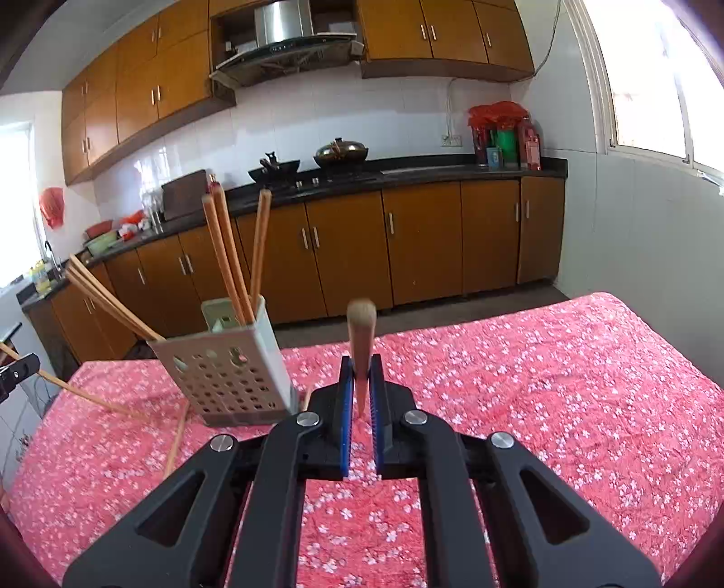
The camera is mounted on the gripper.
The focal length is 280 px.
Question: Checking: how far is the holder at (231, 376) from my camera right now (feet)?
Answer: 0.8

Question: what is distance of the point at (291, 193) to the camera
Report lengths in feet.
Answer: 4.4

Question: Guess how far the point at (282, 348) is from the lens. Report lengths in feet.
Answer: 4.9

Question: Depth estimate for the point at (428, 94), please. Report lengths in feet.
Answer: 5.1

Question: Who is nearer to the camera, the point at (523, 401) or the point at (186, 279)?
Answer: point at (523, 401)

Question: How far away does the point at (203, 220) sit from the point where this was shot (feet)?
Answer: 4.3

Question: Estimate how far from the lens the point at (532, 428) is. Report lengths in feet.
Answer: 0.8

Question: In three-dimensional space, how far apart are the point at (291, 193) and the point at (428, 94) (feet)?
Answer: 4.0

